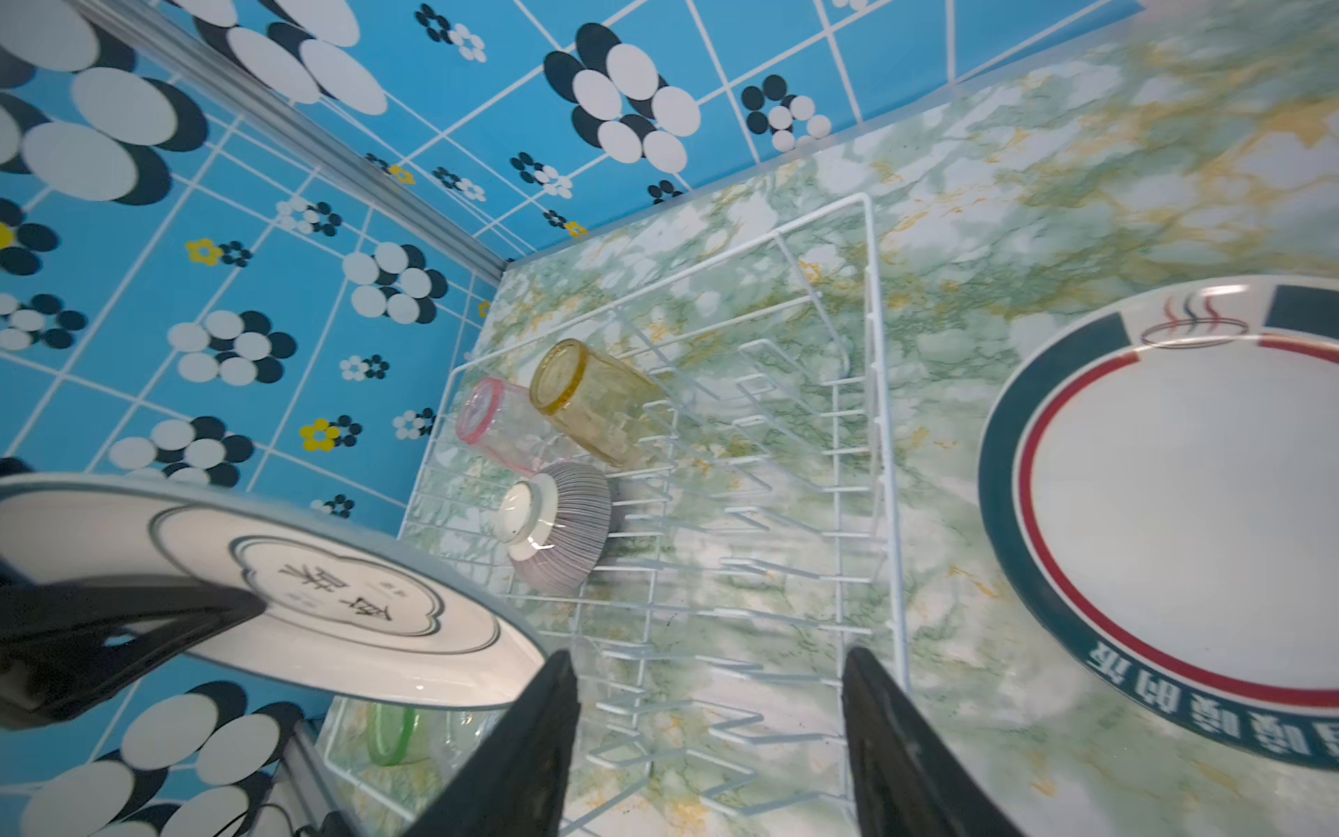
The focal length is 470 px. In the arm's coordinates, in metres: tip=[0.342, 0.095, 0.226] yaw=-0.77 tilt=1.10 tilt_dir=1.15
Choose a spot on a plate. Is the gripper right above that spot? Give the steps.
Plate: pixel (1160, 475)
Spot straight below the gripper: (925, 685)
Gap right in the picture ≈ 0.126 m
Gap up in the picture ≈ 0.078 m
Picture right, in the arm's axes = (cos(yaw), sin(yaw)) = (cos(-0.77), sin(-0.77)) = (0.718, -0.696)
Picture up, in the arm's axes = (-sin(yaw), cos(yaw)) = (0.696, 0.718)
Move = gap right × picture right + gap up × picture up = 0.126 × (0.718, -0.696) + 0.078 × (0.696, 0.718) = (0.145, -0.032) m
Goal = tip + move = (0.342, 0.095) + (0.145, -0.032) = (0.487, 0.063) m
Length of the move = √(0.145² + (-0.032)²) = 0.148 m
Lined up (within 0.02 m)? 0.148 ≥ 0.02, so no
